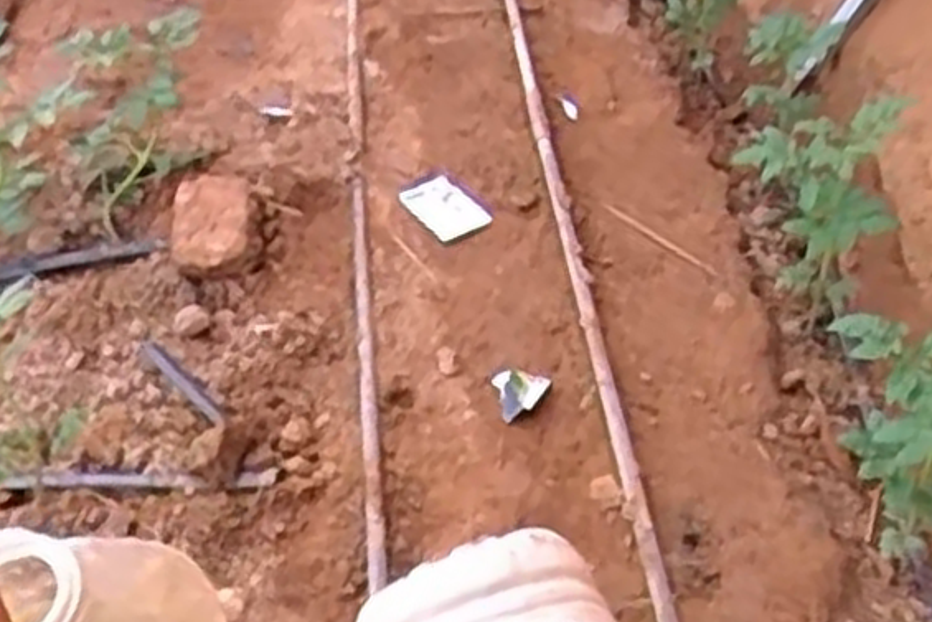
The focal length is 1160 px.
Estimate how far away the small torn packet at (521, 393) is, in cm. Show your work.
Edge pixels: (490, 383), (552, 383)
Real span ≈ 7.8 cm
Span in the image = 552 − 490 = 62 px
Depth = focal length × real span ÷ span in the image = 1160 × 7.8 ÷ 62 = 145.9 cm
